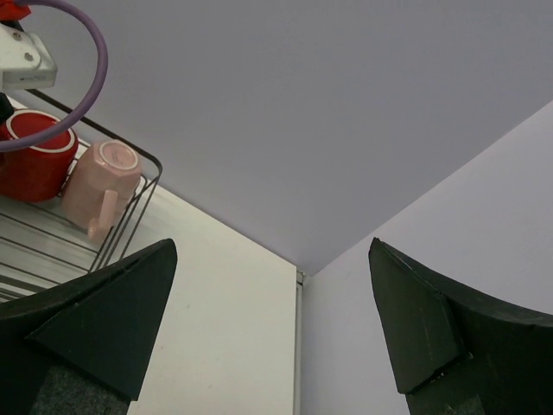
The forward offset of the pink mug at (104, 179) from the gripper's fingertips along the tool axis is 8.2 inches.
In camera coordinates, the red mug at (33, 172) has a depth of 15.9 inches.
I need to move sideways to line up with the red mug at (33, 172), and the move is 11.7 inches to the left.
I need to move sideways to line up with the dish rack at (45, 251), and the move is 11.9 inches to the left.
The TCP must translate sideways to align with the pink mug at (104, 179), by 8.5 inches to the left.
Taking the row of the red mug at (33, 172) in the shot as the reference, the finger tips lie below it.
